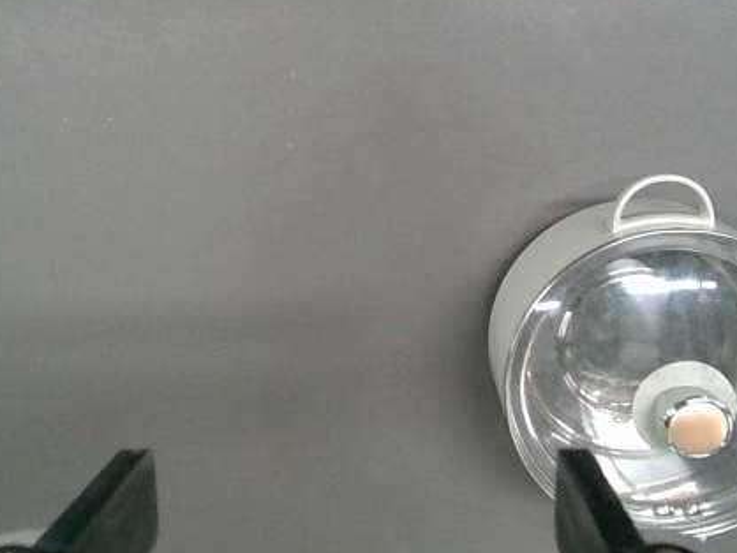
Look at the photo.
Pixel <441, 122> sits 0.585 metres from the camera.
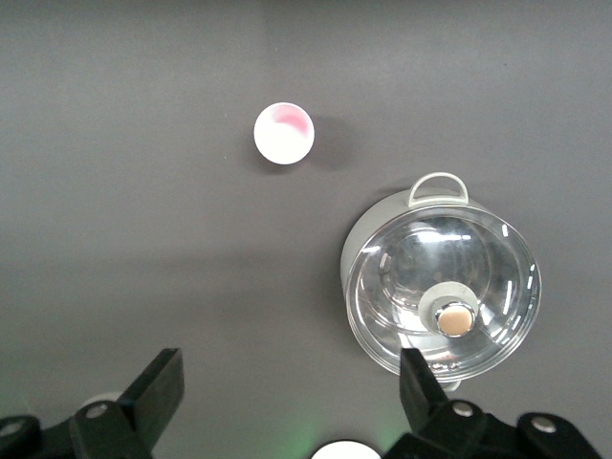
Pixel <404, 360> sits 0.140 metres from the camera.
